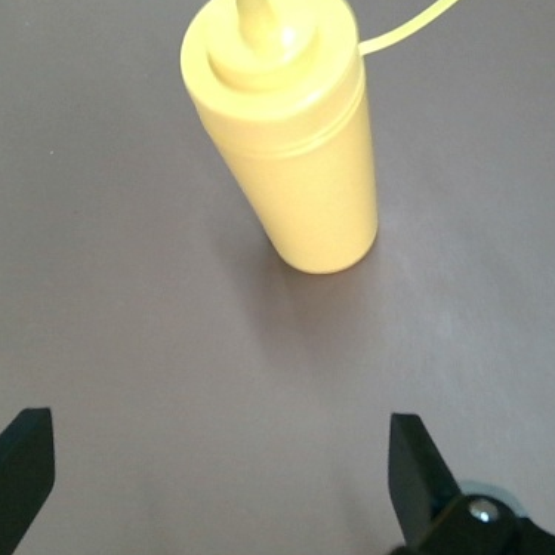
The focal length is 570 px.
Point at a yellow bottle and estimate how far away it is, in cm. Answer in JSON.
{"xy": [271, 59], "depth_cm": 17.8}
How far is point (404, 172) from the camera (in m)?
0.340
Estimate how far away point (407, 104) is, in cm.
35.7
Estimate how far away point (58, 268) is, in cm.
36.8
